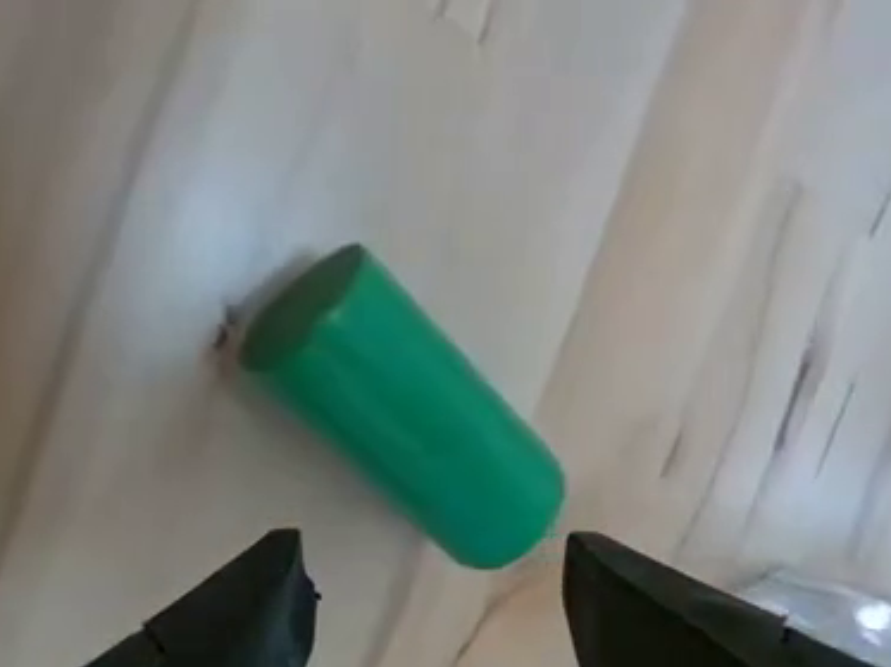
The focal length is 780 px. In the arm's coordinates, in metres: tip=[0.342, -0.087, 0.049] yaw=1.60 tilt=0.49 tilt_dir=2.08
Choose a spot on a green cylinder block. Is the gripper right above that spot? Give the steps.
Green cylinder block: at (403, 446)
Spot straight below the gripper: (316, 493)
Error right in the picture ≈ 0.006 m
Error up in the picture ≈ 0.013 m
Picture right, in the arm's axes = (cos(yaw), sin(yaw)) = (cos(1.60), sin(1.60)) = (-0.029, 1.000)
Picture up, in the arm's axes = (-sin(yaw), cos(yaw)) = (-1.000, -0.029)
Move = error right * picture right + error up * picture up = 0.006 * (-0.029, 1.000) + 0.013 * (-1.000, -0.029) = (-0.013, 0.006) m
Goal = tip + move = (0.342, -0.087) + (-0.013, 0.006) = (0.329, -0.081) m
Distance to move = sqrt((-0.013)^2 + 0.006^2) = 0.014 m
Lined up (within 0.02 m)? 0.014 < 0.02, so yes
